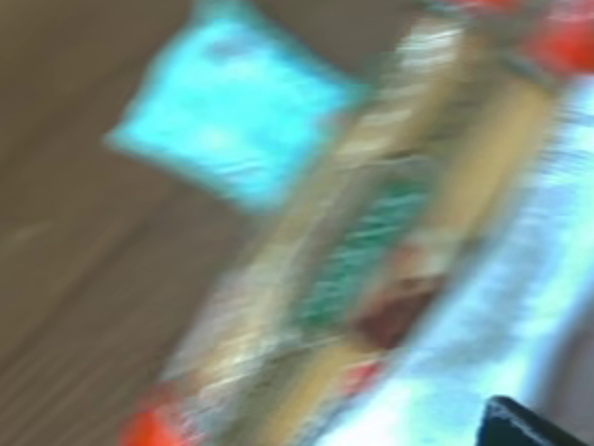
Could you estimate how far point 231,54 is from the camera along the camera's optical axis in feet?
1.010

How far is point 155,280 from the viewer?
347 millimetres

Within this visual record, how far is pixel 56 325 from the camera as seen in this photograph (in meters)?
0.368

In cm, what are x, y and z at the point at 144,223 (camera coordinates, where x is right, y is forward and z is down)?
(-8.3, 35.5, 0.0)

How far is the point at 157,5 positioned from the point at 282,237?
19.6cm

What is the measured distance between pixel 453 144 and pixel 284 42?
0.127m

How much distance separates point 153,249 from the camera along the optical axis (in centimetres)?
35.0

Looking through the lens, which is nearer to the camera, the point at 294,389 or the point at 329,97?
the point at 294,389

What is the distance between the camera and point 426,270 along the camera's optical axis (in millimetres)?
253

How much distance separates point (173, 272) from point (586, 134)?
0.652ft

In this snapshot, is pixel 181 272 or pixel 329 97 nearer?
pixel 329 97

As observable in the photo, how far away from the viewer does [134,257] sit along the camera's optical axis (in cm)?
35.4

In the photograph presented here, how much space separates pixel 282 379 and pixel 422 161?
0.308 feet

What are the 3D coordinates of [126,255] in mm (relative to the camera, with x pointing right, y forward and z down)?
(-93, 357, 18)

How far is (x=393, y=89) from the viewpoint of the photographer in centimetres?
24.5

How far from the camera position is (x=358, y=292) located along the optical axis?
0.250 m

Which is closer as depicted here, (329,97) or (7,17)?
(329,97)

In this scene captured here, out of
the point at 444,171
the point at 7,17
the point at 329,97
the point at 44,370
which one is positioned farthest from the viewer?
the point at 7,17

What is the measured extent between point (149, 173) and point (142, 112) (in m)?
0.045

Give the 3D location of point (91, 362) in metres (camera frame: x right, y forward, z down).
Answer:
(-0.112, 0.355, 0.076)

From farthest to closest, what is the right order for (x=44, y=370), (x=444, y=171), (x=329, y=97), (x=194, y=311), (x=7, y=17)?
(x=7, y=17) → (x=44, y=370) → (x=194, y=311) → (x=329, y=97) → (x=444, y=171)

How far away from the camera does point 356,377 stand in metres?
0.261

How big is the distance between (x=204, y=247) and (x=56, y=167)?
0.117 m
